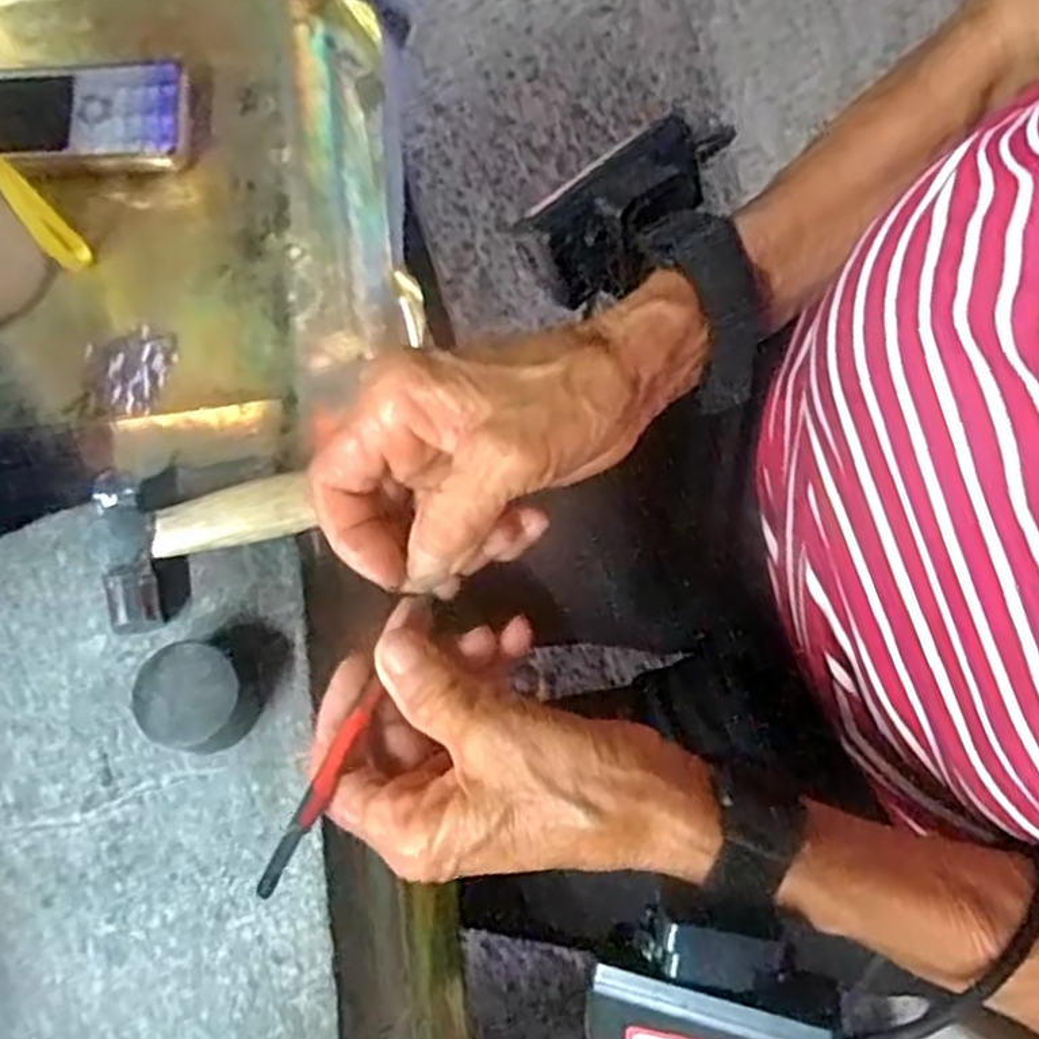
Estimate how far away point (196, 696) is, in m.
0.30
